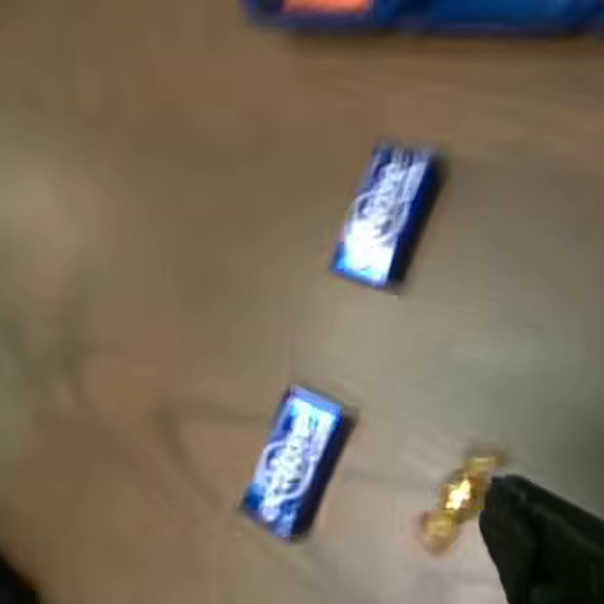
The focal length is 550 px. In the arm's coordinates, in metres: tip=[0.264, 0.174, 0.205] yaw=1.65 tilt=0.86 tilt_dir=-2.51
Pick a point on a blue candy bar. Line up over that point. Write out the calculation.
Blue candy bar: at (312, 425)
Where the gripper would land: (456, 445)
Error right in the picture ≈ -0.070 m
Error up in the picture ≈ 0.009 m
Picture right, in the arm's axes = (cos(yaw), sin(yaw)) = (cos(1.65), sin(1.65)) = (-0.079, 0.997)
Picture up, in the arm's axes = (-sin(yaw), cos(yaw)) = (-0.997, -0.079)
Move = error right × picture right + error up × picture up = -0.070 × (-0.079, 0.997) + 0.009 × (-0.997, -0.079) = (-0.003, -0.071) m
Target = tip + move = (0.264, 0.174) + (-0.003, -0.071) = (0.261, 0.103) m
Length of the move = √((-0.003)² + (-0.071)²) = 0.071 m
Lined up before moving (within 0.02 m)? 0.071 ≥ 0.02, so no
